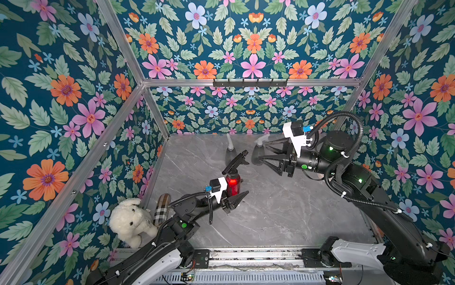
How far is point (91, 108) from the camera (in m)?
0.662
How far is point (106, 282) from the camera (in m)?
0.420
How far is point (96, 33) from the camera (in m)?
0.677
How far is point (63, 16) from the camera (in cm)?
55.7
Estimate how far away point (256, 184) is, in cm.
98.9
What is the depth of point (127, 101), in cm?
83.6
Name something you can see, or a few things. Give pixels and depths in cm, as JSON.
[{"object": "plaid cylinder pouch", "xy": [161, 213], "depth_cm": 84.8}, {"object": "white plush dog", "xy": [129, 221], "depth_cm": 68.0}, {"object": "black hook rail", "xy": [228, 84], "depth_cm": 93.4}]
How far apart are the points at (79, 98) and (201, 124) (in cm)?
66.0
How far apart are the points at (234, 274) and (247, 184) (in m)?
0.420
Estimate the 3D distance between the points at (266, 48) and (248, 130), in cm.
54.2
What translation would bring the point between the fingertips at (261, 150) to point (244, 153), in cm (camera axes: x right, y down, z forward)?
-5.2, 0.8, -2.2
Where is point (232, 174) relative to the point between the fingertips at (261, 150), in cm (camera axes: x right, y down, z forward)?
-8.6, 7.0, -1.0
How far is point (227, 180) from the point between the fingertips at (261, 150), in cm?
13.8
